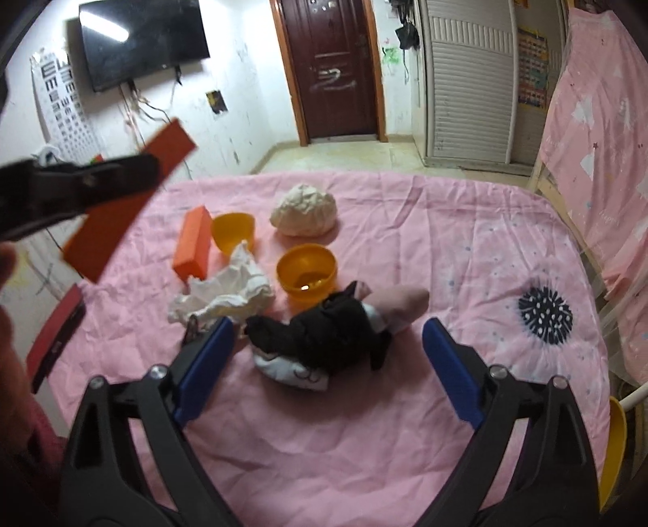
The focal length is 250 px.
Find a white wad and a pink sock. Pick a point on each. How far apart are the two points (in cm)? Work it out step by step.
White wad: at (305, 215), depth ≈ 20.0 cm
Pink sock: at (401, 304), depth ≈ 11.7 cm
Gap in the image plane ≈ 7.8 cm
Depth gap = 20.0 - 11.7 = 8.3 cm
Distance = sqrt(gap in the image plane^2 + depth gap^2) = sqrt(7.8^2 + 8.3^2) = 11.4 cm
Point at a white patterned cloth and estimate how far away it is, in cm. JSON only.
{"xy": [296, 375], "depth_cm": 10.8}
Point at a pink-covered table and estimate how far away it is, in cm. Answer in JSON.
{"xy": [466, 251], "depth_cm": 17.5}
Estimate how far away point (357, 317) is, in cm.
10.9
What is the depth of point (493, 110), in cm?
135.6
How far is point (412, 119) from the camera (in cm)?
202.1
